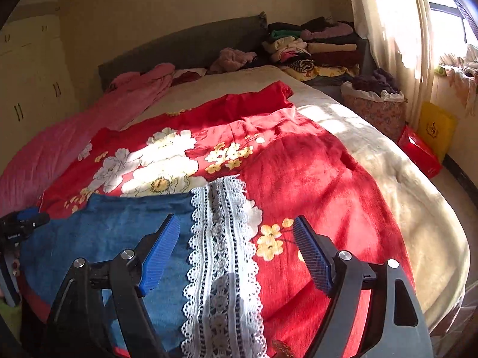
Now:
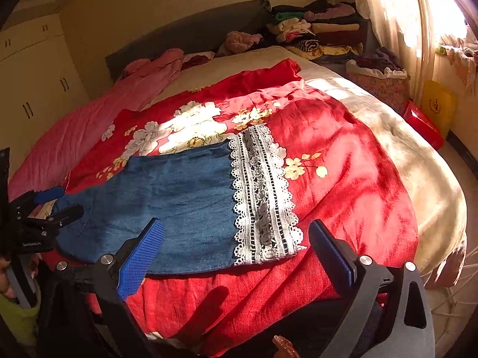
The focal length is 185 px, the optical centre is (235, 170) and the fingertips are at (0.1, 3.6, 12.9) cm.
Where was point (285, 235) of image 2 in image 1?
[244, 347]
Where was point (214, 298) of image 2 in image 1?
out of view
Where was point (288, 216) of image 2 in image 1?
[251, 323]
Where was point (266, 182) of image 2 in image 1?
[229, 265]
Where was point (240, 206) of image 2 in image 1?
[191, 288]
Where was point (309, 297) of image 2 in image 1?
out of view
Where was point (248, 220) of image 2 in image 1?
[197, 310]
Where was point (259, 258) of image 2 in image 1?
out of view
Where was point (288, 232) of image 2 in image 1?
[248, 344]
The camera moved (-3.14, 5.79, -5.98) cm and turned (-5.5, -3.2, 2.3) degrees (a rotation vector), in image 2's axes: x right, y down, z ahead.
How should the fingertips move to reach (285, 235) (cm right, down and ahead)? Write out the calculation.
In image 1: (244, 347)
Lens distortion: too large to triangulate
Depth by eye ~ 15.8 cm
Right of the camera ~ 4.6 cm
Down from the camera ~ 6.0 cm
From the fingertips = (right, down, depth) - fingertips = (4.6, 6.0, 15.8) - (0.1, 3.6, 12.9) = (4.5, 2.4, 2.9) cm
Is that point where the fingertips would close? no
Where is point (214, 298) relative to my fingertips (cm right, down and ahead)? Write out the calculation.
In image 1: out of view, so can't triangulate
Depth by eye ~ 15.5 cm
Right of the camera ~ -2.1 cm
Down from the camera ~ 13.0 cm
From the fingertips = (right, down, depth) - fingertips = (-2.1, 13.0, 15.5) - (0.1, 3.6, 12.9) = (-2.2, 9.4, 2.6) cm
Is that point where the fingertips would close? no
